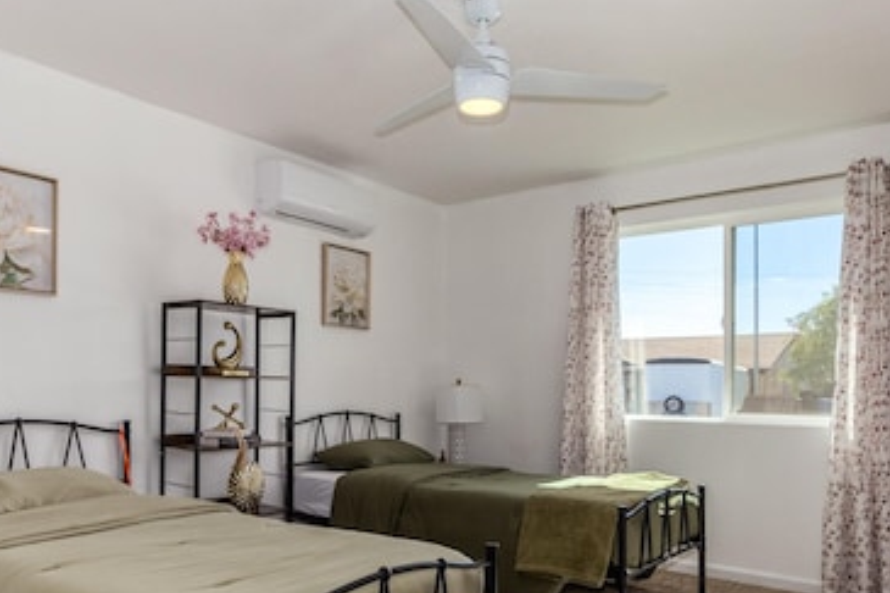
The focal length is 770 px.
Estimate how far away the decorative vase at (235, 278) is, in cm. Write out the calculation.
Endpoints: (235, 251), (235, 305)
Real size: about 28.7 cm
Size in the image = 305 - 251 = 54 px
Depth = focal length * real size / size in the image = 770 * 28.7 / 54 = 409.2 cm
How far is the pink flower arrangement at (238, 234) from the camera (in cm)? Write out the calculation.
Endpoints: (196, 232), (271, 231)
Real size: about 40.1 cm
Size in the image = sqrt((271 - 196)^2 + (232 - 231)^2) = 75 px
Depth = focal length * real size / size in the image = 770 * 40.1 / 75 = 411.7 cm
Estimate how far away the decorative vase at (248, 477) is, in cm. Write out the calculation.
Endpoints: (247, 441), (236, 508)
Real size: about 35.4 cm
Size in the image = sqrt((247 - 236)^2 + (508 - 441)^2) = 68 px
Depth = focal length * real size / size in the image = 770 * 35.4 / 68 = 400.9 cm
